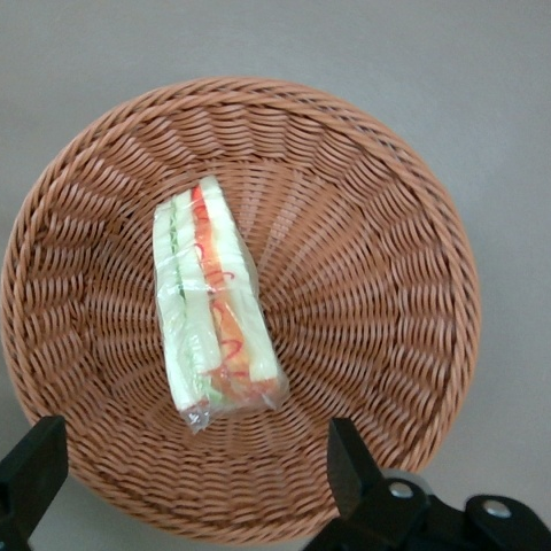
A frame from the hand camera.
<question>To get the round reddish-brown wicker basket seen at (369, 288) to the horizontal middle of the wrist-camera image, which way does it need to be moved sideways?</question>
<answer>Left</answer>
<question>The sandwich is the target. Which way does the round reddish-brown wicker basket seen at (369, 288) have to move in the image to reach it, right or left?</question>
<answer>Left</answer>
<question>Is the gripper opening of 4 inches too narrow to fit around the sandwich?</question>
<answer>No</answer>
